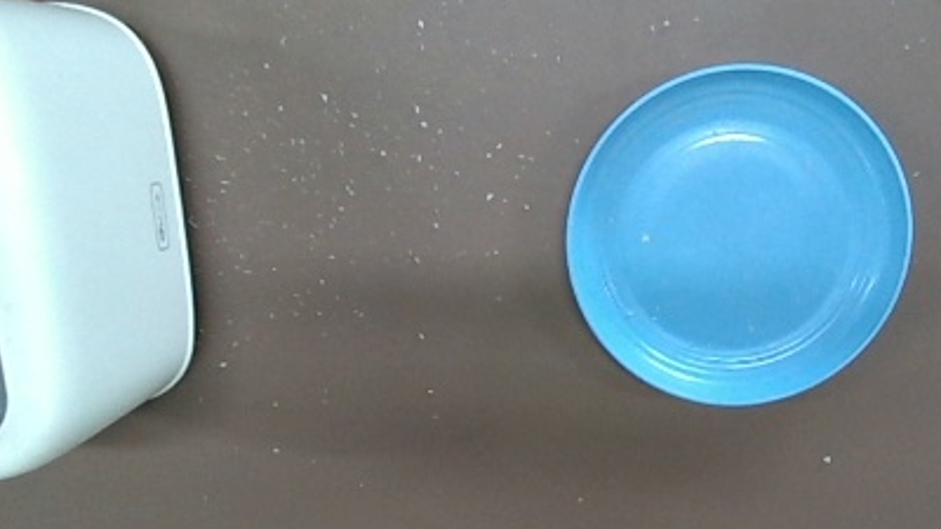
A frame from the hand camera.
For the longest reach from an image edge to the blue plate at pixel (739, 229), should the arm enter from the right or left edge?
=> left
Of the right or left border of the picture, which does the blue plate at pixel (739, 229) sit away from?
=> left
